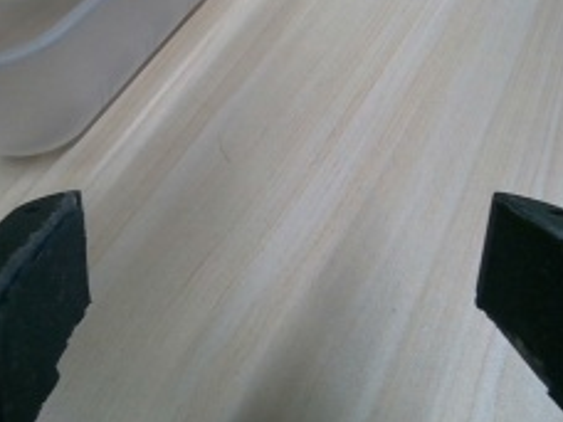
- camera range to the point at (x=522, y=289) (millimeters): 85
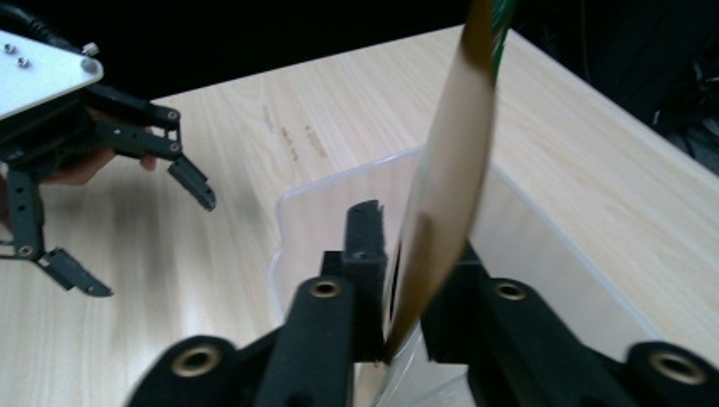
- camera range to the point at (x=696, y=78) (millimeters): 1170
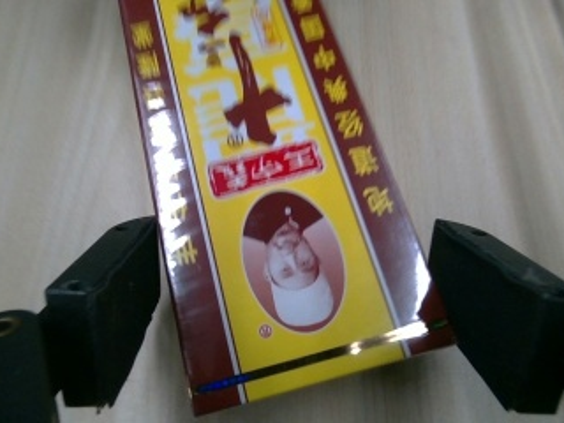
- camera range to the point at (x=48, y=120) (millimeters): 120
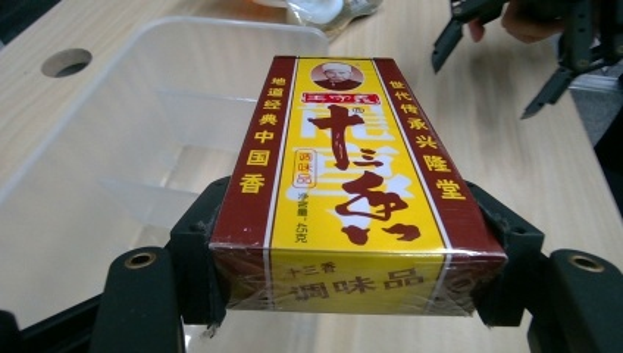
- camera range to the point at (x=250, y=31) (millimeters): 217
